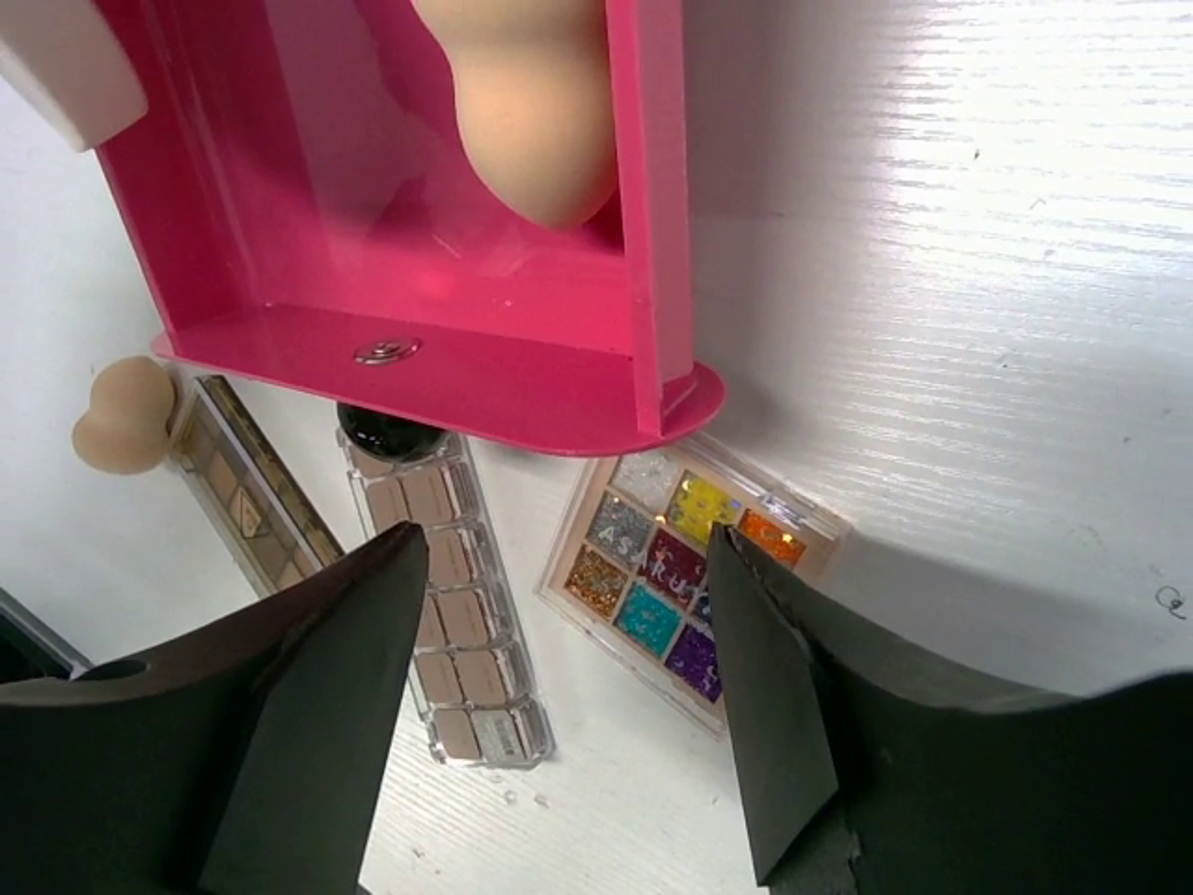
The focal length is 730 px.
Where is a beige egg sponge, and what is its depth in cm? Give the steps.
Pixel: (122, 437)
Opposite edges: (116, 472), (133, 357)
Size in the image = sqrt((133 - 116)**2 + (472 - 357)**2) = 116 px
True size ~ 5.3 cm
Depth = focal length * true size / size in the image = 730 * 5.3 / 116 = 33.4 cm
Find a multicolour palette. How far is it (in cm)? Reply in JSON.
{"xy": [627, 567], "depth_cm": 20.9}
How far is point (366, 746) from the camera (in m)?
0.114
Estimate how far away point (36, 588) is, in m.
0.504
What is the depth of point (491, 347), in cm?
17.3
